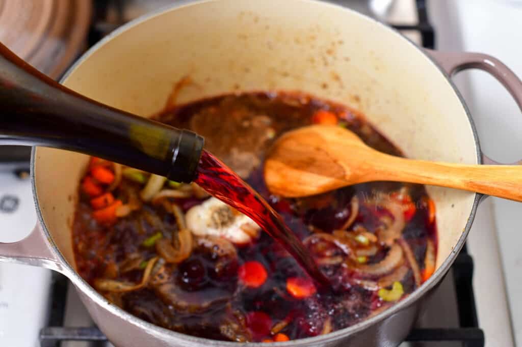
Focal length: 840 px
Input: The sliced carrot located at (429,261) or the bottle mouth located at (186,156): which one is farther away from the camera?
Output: The sliced carrot
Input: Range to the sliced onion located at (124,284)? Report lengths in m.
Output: Approximately 0.578 m
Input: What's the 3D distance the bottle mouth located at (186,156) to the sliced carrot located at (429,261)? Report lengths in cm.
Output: Approximately 22.4 cm
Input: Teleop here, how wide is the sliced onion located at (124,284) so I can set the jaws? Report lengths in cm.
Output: Approximately 0.7 cm
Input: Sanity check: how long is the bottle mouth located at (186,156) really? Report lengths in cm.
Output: Approximately 2.8 cm
